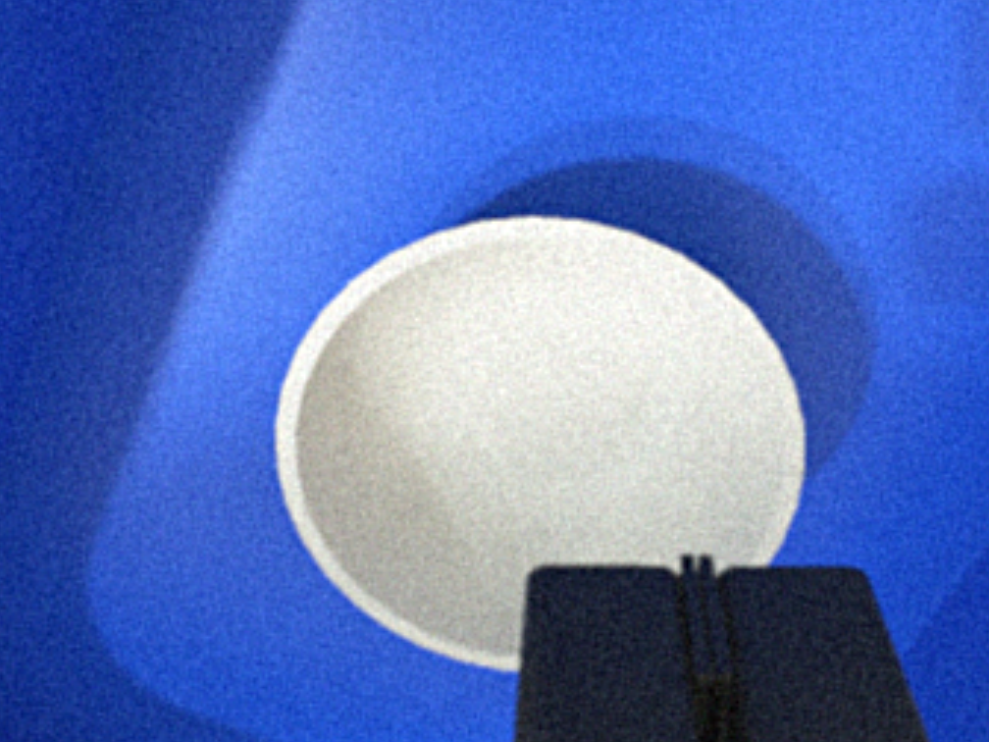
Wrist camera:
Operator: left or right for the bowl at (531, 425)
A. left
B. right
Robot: A.
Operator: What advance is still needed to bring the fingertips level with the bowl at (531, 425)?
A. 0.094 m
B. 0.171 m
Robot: A.
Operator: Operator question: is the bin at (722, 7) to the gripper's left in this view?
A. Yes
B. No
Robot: B.
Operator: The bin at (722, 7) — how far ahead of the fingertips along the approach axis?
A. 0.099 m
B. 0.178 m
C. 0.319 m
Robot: A.
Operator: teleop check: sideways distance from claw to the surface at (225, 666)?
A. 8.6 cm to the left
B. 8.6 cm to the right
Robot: A.
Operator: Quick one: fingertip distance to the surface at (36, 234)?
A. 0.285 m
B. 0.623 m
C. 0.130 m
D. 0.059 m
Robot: C.
